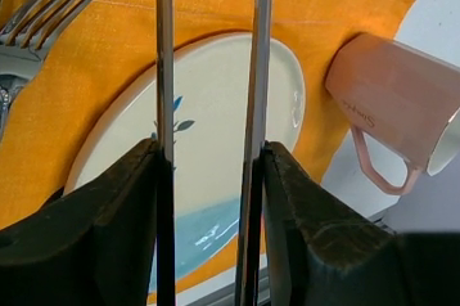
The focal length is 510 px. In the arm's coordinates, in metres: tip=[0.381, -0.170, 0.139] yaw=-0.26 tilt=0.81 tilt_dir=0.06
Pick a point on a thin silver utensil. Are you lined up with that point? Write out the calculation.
Thin silver utensil: at (23, 44)
Spot straight below the gripper: (29, 19)
Gap right in the image ≈ -0.005 m
Gap up in the image ≈ -0.011 m
Image right, in the arm's axes = (cos(yaw), sin(yaw)) = (cos(-0.26), sin(-0.26)) = (0.966, -0.257)
Image up, in the arm's axes = (-sin(yaw), cos(yaw)) = (0.257, 0.966)
Move = gap right × image right + gap up × image up = -0.005 × (0.966, -0.257) + (-0.011) × (0.257, 0.966) = (-0.008, -0.009) m
New position = tip + move = (0.381, -0.170) + (-0.008, -0.009) = (0.373, -0.179) m
Length of the move = √((-0.008)² + (-0.009)²) = 0.012 m
Lined up (within 0.02 m)? 0.012 < 0.02, so yes
